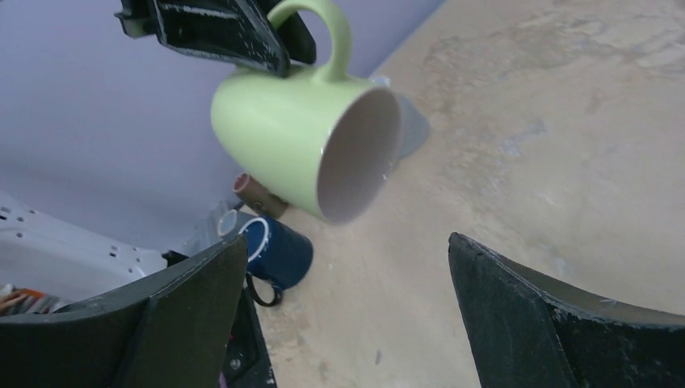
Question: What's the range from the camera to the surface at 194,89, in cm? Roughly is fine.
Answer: About 63 centimetres.

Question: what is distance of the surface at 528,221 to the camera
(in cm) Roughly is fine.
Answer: About 36 centimetres.

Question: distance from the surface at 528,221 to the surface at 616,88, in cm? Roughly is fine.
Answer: About 18 centimetres.

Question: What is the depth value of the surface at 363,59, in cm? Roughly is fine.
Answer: About 72 centimetres.

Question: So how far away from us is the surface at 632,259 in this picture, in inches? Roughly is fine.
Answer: About 12 inches.

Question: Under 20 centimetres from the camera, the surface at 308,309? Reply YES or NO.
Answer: NO.

